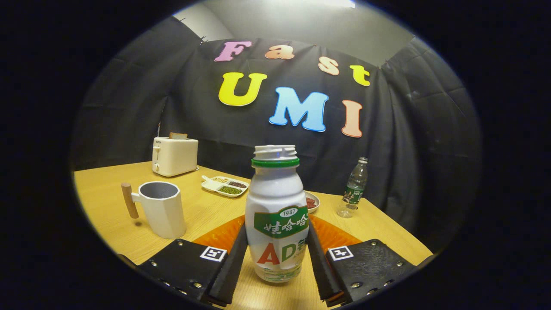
Question: Compared with point x=187, y=224, is the white yogurt-drink bottle seen at x=276, y=215 farther from the camera? (Y/N)
Answer: N

Question: Out of the orange coaster seen at x=218, y=236 and point x=226, y=195, which one is the farther away?
Answer: point x=226, y=195

Question: Is point x=269, y=100 more distant from the camera than 40 centimetres? (Y/N)
Answer: Y

Question: How far does point x=355, y=249 lie from the point of view of this shot in centimetres? Roughly is fine. Say it as you would aloud.
Answer: six centimetres

